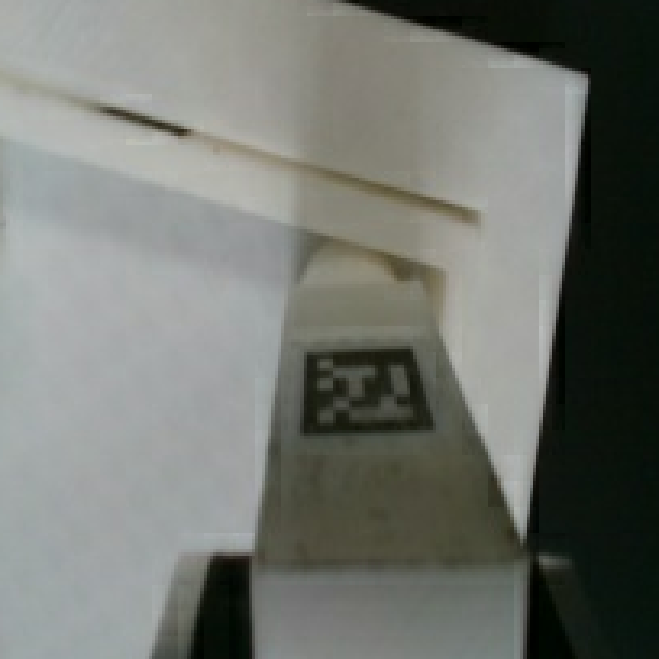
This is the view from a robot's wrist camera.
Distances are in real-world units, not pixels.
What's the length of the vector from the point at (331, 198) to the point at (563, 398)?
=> 0.082 m.
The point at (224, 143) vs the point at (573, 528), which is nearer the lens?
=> The point at (224, 143).
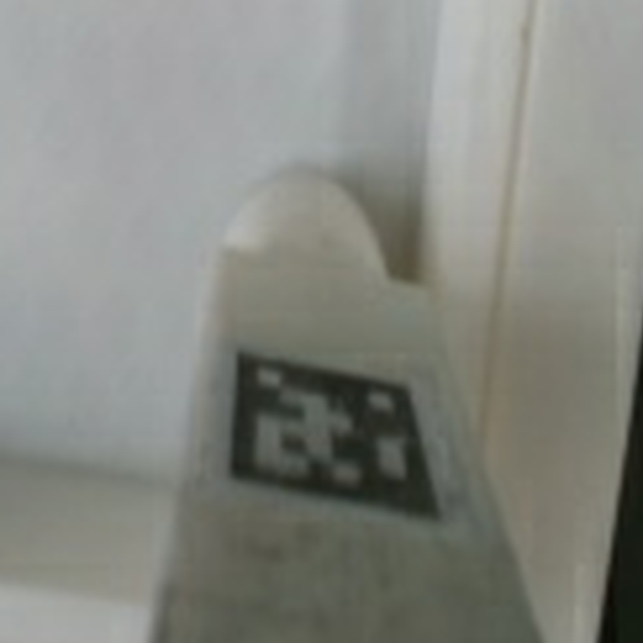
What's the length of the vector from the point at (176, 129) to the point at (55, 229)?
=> 0.023 m.
